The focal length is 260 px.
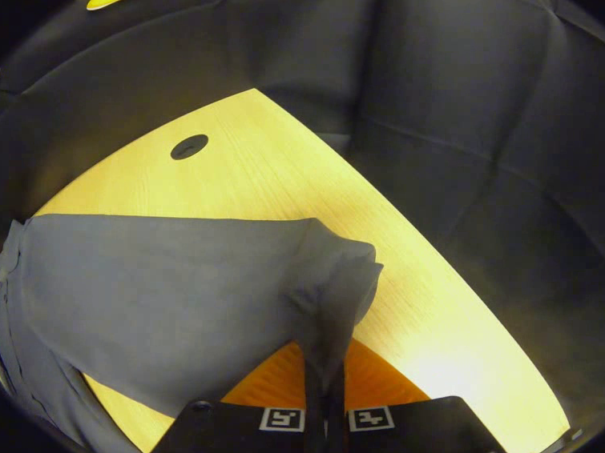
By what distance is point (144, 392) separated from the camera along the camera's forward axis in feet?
0.400

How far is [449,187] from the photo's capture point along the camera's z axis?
0.447 metres

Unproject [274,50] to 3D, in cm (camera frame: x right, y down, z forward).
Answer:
(-5.4, -34.3, 34.1)

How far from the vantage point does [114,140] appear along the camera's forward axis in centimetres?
32.5

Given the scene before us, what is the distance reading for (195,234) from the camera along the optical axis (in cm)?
20.7

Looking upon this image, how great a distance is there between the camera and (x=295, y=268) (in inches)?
7.15

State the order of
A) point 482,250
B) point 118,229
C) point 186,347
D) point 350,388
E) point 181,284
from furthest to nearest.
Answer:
point 482,250 > point 118,229 > point 181,284 > point 186,347 > point 350,388

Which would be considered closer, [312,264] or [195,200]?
[312,264]

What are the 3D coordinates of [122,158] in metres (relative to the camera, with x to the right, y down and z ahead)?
(-0.297, -0.128, 0.333)

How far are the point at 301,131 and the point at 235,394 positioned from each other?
1.002 feet

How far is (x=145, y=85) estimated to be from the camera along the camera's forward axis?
27.4 cm

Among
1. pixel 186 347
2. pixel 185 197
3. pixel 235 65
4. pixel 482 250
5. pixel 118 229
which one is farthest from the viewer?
pixel 482 250

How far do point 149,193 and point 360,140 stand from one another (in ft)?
1.431

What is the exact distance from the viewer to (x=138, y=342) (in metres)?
0.148

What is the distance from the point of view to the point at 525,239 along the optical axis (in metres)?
0.368

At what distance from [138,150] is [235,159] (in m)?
0.202

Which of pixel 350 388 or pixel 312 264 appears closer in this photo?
pixel 350 388

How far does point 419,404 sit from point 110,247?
0.276m

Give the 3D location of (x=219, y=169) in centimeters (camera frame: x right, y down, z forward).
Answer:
(-9.5, -7.4, 27.7)

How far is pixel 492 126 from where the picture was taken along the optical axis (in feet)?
1.022

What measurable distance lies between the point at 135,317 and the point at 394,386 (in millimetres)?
189

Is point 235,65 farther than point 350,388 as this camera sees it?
Yes

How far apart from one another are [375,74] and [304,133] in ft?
0.830
